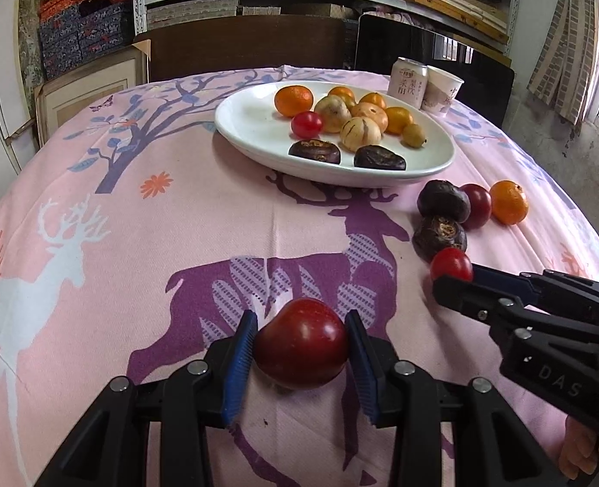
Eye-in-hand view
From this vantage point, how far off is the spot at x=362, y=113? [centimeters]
25.8 centimeters
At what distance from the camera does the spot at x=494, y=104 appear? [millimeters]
1032 millimeters
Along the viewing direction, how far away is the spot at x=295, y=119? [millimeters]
245 millimeters
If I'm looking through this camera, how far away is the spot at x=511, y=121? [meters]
1.096 meters
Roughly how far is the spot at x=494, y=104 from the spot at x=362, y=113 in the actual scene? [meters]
1.426 meters
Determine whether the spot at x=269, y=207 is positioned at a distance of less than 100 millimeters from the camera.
no
